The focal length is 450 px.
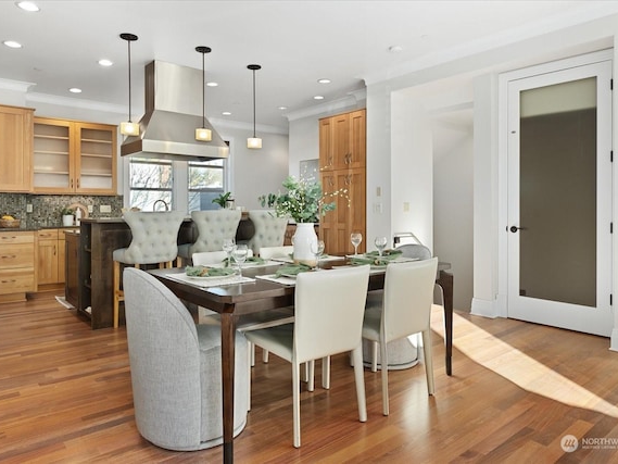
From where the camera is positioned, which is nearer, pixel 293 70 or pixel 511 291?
pixel 511 291

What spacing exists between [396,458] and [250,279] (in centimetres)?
104

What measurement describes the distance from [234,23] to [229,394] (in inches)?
131

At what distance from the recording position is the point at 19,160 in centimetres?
555

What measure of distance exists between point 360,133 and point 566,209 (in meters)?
2.60

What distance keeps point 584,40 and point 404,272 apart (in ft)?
9.22

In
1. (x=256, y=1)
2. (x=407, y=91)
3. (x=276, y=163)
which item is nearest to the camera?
(x=256, y=1)

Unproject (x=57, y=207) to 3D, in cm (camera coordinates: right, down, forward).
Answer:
(-372, -37, 653)

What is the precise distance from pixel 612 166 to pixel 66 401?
14.2ft

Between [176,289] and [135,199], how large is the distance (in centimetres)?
562

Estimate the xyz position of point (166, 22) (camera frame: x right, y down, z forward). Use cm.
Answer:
(-126, -186, 396)

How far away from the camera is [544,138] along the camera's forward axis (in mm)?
4244

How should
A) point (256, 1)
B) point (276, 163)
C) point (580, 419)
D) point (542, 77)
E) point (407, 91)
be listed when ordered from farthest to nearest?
point (276, 163)
point (407, 91)
point (542, 77)
point (256, 1)
point (580, 419)

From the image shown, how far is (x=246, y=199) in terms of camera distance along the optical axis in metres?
8.43

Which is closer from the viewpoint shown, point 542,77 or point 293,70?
point 542,77

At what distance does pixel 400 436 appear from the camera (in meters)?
2.13

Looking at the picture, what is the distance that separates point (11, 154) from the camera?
5.49 meters

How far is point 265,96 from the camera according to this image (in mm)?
6573

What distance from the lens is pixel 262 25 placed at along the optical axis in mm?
4042

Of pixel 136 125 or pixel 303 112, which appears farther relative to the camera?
pixel 303 112

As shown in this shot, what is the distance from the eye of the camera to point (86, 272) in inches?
179

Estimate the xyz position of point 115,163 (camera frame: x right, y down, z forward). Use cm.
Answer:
(-297, -105, 682)

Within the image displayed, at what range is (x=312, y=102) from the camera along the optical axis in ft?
22.9
